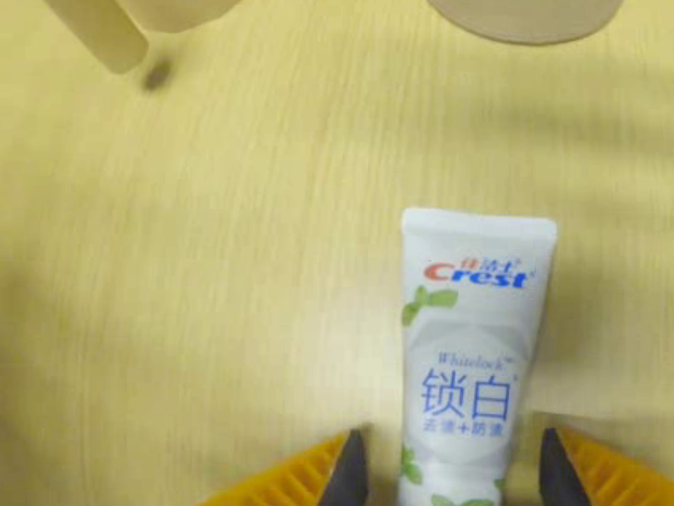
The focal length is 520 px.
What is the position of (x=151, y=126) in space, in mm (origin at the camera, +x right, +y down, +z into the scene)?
(-82, -58, 201)

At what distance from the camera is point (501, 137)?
0.538 ft

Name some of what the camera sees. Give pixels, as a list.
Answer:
- white toothpaste tube [463,373]

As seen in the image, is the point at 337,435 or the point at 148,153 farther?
the point at 148,153

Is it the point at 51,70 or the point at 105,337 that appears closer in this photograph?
the point at 105,337

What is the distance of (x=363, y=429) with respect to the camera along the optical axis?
0.156 metres

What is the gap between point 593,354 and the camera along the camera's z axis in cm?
14.1

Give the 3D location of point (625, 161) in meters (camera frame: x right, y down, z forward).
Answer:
(0.098, -0.035, 0.151)

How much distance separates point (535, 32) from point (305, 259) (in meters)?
0.131

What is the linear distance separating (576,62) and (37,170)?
248 millimetres

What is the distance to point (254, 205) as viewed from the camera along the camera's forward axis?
0.591 feet

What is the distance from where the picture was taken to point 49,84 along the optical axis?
229mm

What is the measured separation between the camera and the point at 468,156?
16.5 cm

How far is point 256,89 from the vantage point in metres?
0.192

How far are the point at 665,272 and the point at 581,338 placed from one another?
38 millimetres

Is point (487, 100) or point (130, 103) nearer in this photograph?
point (487, 100)

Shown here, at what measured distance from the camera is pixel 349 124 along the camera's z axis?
17.8cm

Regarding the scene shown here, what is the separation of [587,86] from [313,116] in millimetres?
104
